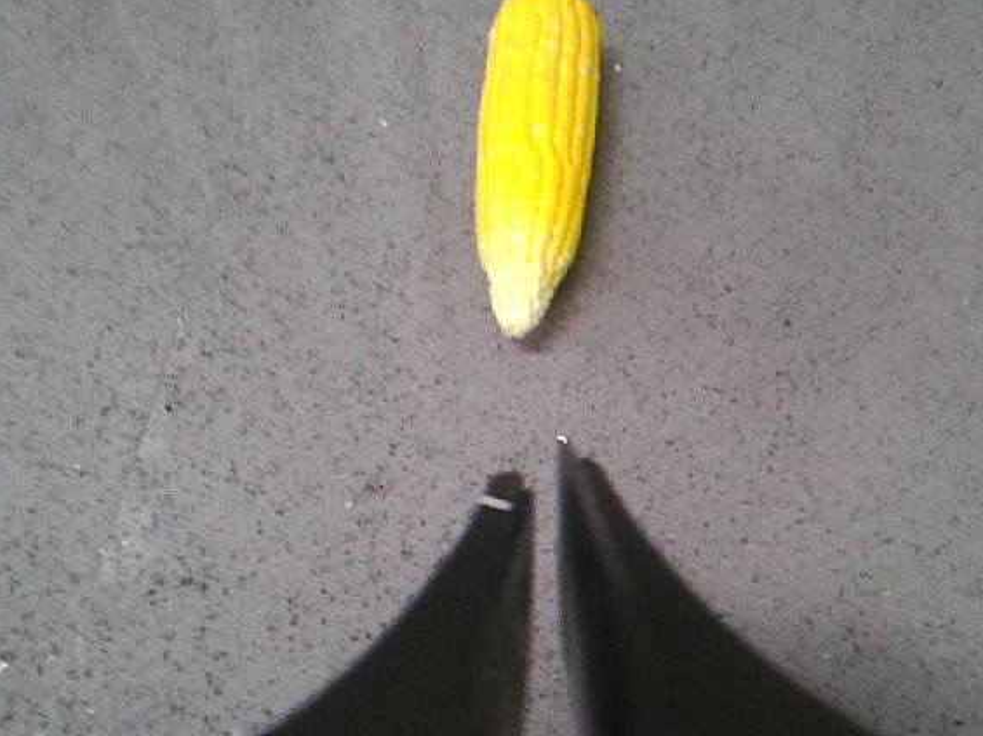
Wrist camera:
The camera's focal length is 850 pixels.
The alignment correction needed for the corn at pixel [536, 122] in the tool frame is 0.004 m to the left and 0.016 m up.
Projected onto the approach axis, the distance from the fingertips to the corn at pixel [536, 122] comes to 0.249 m.
